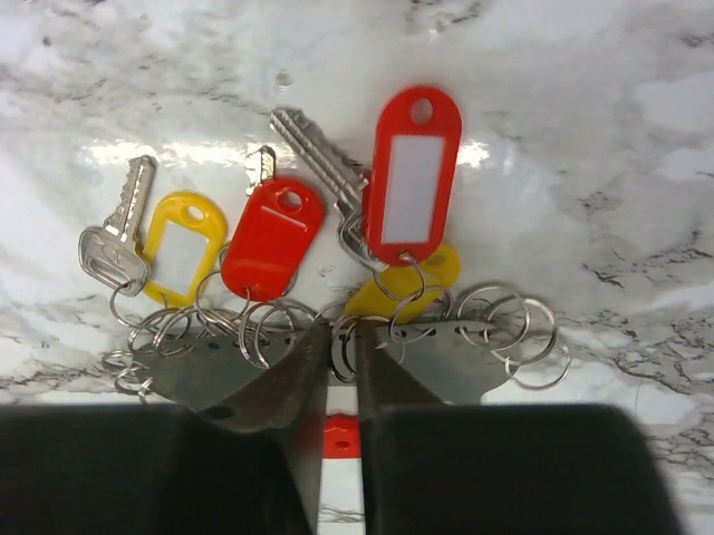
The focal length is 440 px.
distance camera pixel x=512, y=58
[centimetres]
Looks like 10.1 centimetres.
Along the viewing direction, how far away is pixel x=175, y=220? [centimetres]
Maybe 13.8 centimetres.
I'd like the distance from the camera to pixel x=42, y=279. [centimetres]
16.1 centimetres, roughly.
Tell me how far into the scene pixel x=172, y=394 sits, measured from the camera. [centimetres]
About 17.2 centimetres from the camera.
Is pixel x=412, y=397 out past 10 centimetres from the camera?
no
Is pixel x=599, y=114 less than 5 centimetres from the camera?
no
